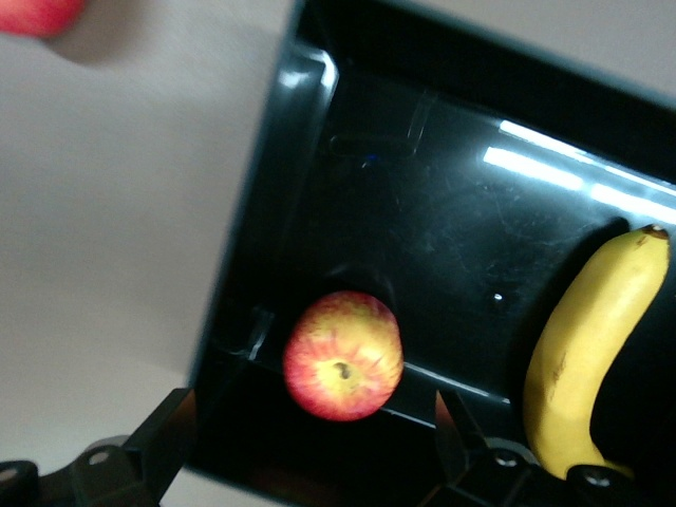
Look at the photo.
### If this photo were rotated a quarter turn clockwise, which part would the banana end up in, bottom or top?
bottom

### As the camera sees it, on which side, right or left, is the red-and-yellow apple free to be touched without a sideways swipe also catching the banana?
left

